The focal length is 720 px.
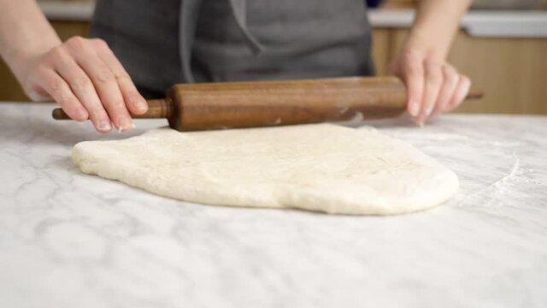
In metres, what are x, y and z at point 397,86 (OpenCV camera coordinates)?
(0.18, -0.10, 1.06)

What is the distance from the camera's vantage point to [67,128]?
3.21 ft

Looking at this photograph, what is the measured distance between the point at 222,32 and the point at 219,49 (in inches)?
1.1

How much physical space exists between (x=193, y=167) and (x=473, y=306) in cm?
34

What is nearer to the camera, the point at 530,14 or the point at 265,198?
the point at 265,198

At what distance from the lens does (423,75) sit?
3.65 ft

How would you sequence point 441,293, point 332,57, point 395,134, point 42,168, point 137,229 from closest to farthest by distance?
point 441,293 < point 137,229 < point 42,168 < point 395,134 < point 332,57

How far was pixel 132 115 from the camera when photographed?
0.87 metres

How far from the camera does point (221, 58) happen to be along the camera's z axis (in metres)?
1.17

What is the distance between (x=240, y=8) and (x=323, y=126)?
0.29 m

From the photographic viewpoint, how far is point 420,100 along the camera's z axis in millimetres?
1072

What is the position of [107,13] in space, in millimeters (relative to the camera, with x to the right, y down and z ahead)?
(-280, -237, 1212)

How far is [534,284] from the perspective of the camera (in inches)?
20.4

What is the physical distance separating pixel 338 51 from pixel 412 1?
130 centimetres

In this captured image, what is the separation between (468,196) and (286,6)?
0.60 m

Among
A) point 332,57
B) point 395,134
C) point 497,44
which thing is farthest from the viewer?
point 497,44

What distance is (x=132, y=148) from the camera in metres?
0.80

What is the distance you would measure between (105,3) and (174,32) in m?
0.16

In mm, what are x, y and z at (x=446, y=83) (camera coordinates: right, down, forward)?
(269, -110, 1120)

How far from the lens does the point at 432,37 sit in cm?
124

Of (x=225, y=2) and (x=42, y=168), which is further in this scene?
(x=225, y=2)

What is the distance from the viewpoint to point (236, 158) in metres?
0.77

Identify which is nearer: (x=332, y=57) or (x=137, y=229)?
(x=137, y=229)
